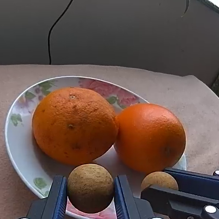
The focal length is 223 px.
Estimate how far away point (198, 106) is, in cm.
37.5
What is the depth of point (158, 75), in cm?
41.4
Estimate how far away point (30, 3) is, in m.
0.360
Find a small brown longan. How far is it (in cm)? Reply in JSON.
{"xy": [90, 188], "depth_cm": 10.9}
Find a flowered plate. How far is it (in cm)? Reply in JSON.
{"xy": [19, 116], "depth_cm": 19.5}
